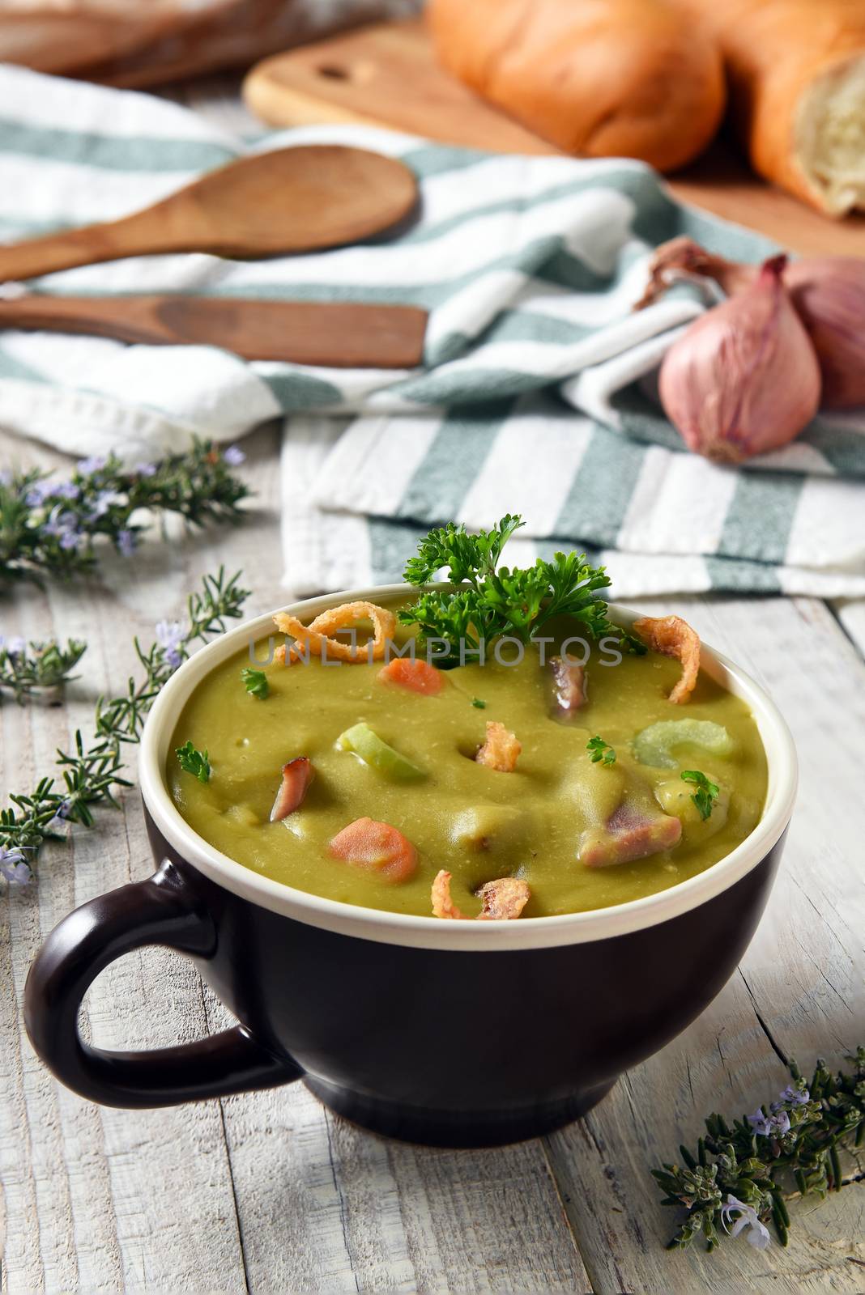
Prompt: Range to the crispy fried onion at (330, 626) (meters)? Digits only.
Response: 0.420

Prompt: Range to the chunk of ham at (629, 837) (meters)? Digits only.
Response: 0.365

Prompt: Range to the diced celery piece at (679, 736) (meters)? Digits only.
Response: 0.394

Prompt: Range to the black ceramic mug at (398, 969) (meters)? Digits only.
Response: 0.345

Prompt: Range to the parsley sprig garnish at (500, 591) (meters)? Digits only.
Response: 0.412

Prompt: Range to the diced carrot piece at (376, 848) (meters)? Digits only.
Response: 0.361

